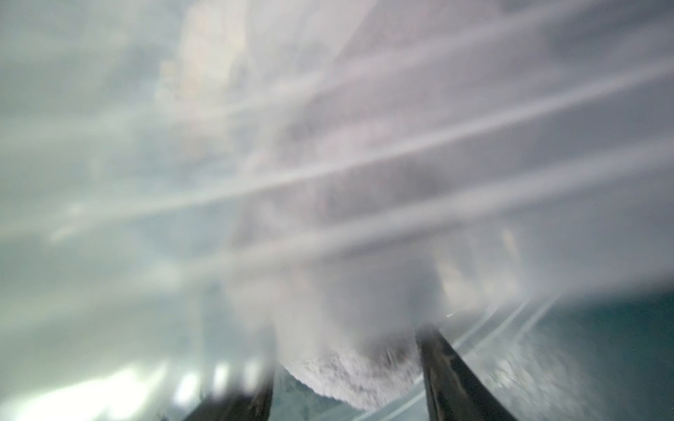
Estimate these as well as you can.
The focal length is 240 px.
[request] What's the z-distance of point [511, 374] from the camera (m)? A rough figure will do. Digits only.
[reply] 0.14
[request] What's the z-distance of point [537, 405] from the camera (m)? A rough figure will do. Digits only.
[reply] 0.13
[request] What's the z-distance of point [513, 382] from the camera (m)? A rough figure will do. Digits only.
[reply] 0.14
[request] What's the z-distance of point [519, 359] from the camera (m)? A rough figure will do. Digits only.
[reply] 0.13
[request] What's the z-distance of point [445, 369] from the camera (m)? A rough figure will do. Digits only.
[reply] 0.07
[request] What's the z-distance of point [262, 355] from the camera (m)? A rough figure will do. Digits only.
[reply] 0.08
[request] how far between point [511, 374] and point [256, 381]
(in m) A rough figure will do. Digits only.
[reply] 0.14
